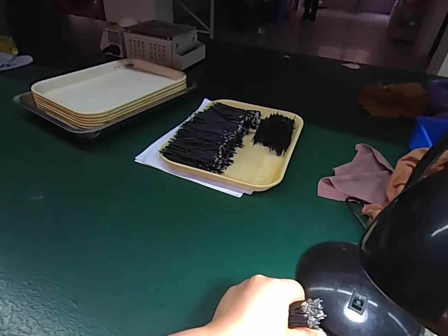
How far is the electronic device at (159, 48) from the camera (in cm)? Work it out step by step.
Endpoints: (102, 31), (205, 52)
Real span ≈ 33.8 cm
Span in the image = sqrt((205 - 102)^2 + (52 - 31)^2) = 105 px
Focal length ≈ 290 px
Distance = focal length * real span / span in the image = 290 * 33.8 / 105 = 93.4 cm
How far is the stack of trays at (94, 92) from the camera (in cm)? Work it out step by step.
Endpoints: (33, 113), (184, 73)
Real span ≈ 36.7 cm
Span in the image = sqrt((184 - 33)^2 + (113 - 73)^2) = 156 px
Distance = focal length * real span / span in the image = 290 * 36.7 / 156 = 68.2 cm
